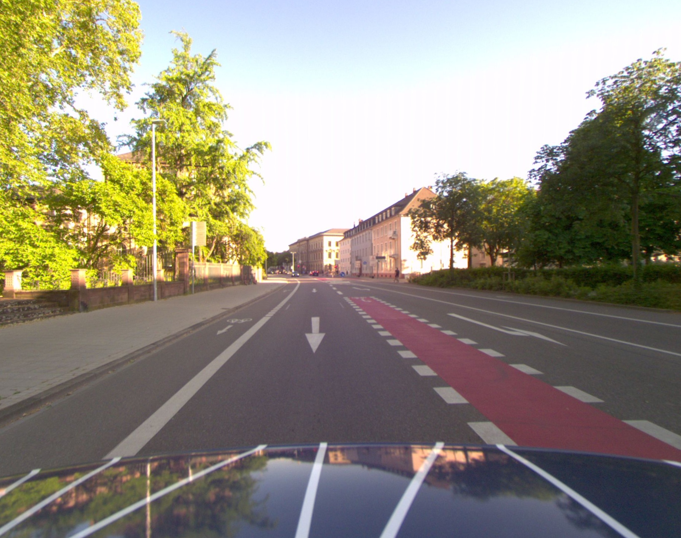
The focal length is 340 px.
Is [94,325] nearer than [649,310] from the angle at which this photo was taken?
Yes

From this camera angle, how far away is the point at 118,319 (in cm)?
1081

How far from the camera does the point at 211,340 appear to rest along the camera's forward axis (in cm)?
821

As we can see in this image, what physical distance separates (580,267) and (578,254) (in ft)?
9.22

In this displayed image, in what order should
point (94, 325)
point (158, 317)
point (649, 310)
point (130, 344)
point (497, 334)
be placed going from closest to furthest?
point (130, 344), point (497, 334), point (94, 325), point (158, 317), point (649, 310)

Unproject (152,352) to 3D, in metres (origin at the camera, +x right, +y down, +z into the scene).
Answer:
(-3.86, 1.70, 6.84)

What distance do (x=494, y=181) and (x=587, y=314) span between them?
35236 mm

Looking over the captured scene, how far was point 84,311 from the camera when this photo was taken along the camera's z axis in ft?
37.5

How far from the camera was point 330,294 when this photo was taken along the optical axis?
22.9 meters

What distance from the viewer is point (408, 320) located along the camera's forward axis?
433 inches

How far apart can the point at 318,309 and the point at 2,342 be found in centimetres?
957

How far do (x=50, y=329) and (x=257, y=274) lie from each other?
33765 mm

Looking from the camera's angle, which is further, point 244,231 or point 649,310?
point 244,231

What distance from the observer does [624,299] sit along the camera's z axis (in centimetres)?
1471

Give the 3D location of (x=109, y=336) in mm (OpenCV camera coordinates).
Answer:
(-5699, 1657, 8203)

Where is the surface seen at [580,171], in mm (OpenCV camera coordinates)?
(9816, -4001, 14628)

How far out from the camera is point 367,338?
324 inches

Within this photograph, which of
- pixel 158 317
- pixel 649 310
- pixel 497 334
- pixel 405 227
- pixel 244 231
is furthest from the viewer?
pixel 405 227

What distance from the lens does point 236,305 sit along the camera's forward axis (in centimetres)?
1564

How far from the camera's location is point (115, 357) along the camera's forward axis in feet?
20.7

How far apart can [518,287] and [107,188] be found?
75.4 ft

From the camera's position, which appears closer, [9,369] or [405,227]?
[9,369]

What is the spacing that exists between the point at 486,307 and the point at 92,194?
17.1 m
